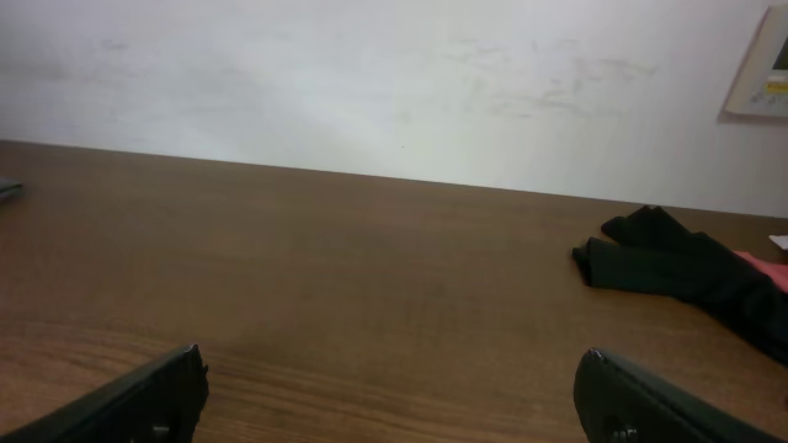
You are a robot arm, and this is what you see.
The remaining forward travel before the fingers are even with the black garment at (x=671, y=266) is 28.1 cm.
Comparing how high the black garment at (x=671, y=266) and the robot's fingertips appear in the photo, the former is higher.
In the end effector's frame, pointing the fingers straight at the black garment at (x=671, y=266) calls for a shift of 28.7 cm right and 14.1 cm down.
